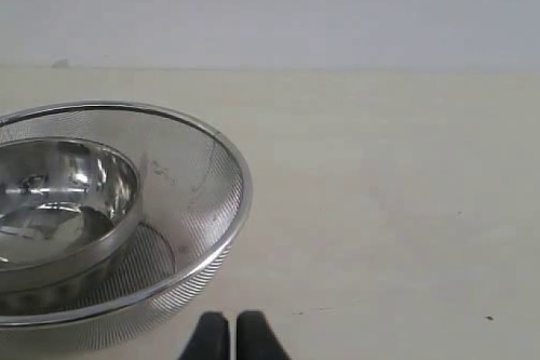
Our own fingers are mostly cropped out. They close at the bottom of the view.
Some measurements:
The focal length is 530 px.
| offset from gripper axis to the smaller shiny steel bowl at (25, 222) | 5.0 inches to the left, 2.0 inches down |
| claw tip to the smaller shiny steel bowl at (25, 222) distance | 9.6 inches |
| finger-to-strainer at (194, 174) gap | 9.7 inches |
